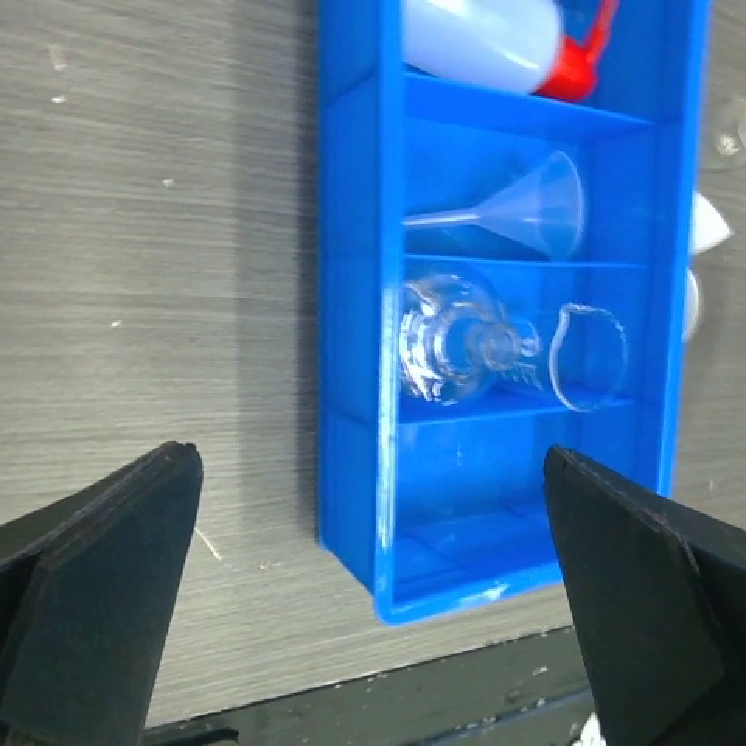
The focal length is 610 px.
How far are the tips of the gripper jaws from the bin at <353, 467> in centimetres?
15.3
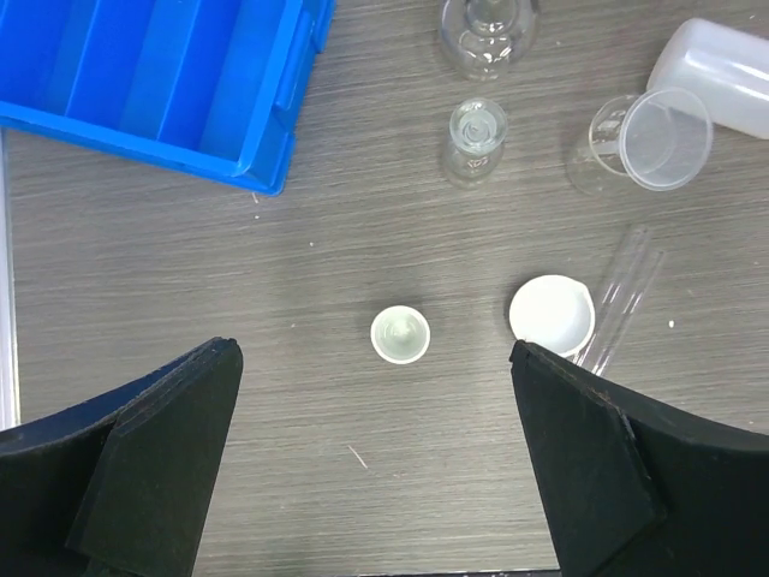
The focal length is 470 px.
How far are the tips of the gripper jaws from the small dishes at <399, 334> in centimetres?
23.6
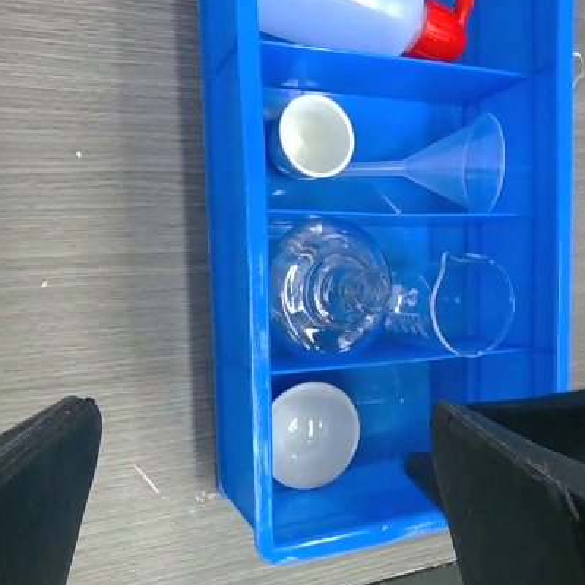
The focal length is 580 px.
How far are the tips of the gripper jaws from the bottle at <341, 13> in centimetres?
25.3
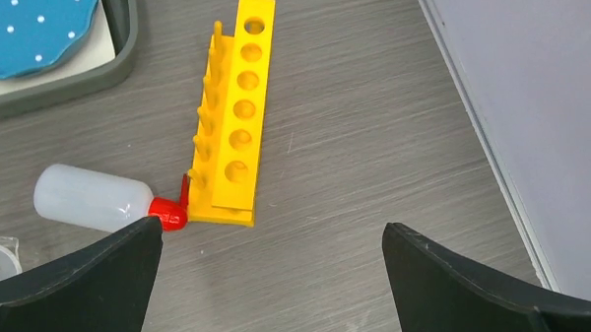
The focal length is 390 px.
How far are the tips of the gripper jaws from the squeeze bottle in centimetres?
29.6
